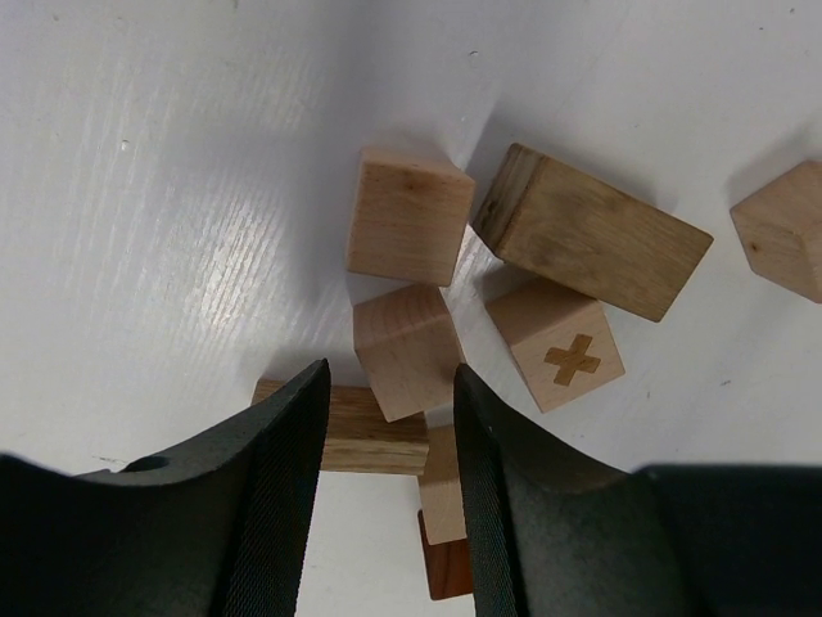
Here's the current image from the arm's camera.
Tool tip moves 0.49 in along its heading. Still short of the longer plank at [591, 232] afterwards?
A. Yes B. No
A. Yes
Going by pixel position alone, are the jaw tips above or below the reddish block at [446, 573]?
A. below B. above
B. above
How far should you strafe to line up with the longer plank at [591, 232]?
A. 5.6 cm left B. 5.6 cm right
B. 5.6 cm right
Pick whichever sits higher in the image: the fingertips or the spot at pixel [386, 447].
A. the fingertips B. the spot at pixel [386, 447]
A. the fingertips
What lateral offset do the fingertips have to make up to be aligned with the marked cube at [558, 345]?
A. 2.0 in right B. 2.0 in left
A. 2.0 in right
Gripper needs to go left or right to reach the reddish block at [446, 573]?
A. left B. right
B. right
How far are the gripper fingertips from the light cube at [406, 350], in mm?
9 mm
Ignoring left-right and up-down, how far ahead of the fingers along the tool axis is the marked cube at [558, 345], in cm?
0.9 cm
